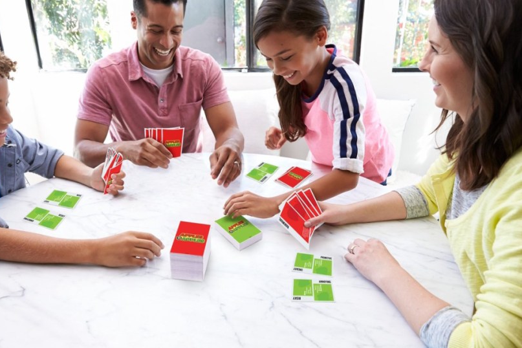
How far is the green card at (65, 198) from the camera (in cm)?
143.1
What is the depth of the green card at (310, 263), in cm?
105.1
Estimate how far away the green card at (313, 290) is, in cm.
96.1
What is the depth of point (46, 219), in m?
1.302
